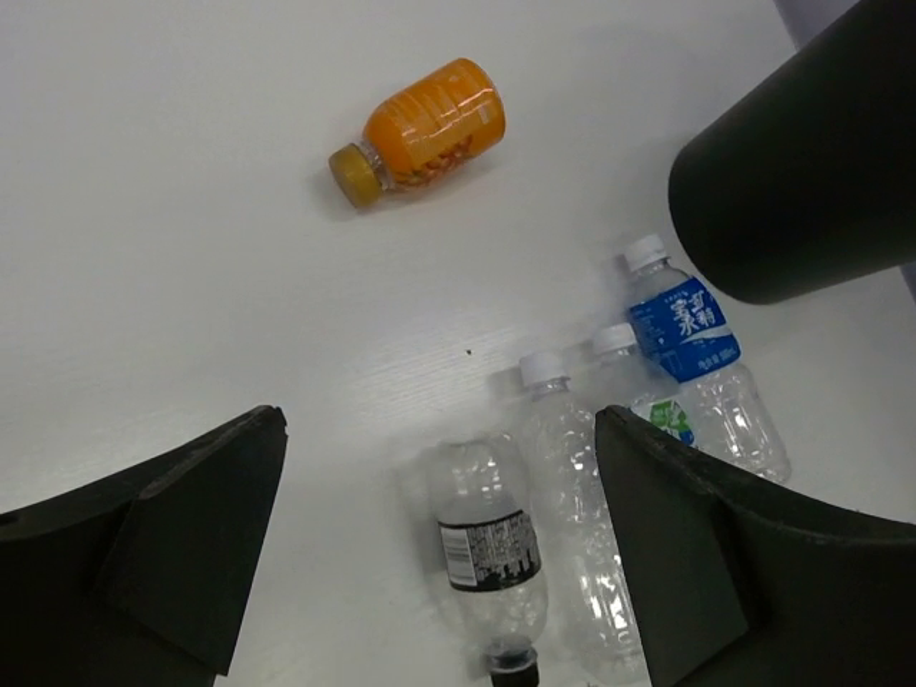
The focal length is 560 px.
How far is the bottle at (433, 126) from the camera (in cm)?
38.0
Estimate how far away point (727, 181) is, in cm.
44.6
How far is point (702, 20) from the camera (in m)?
0.61
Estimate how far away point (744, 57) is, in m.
0.62
